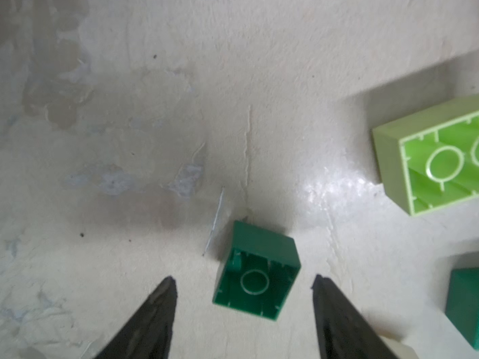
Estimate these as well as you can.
Can you tell whether the dark green lego brick at <263, 264> is broader than 7 centimetres?
A. No
B. Yes
A
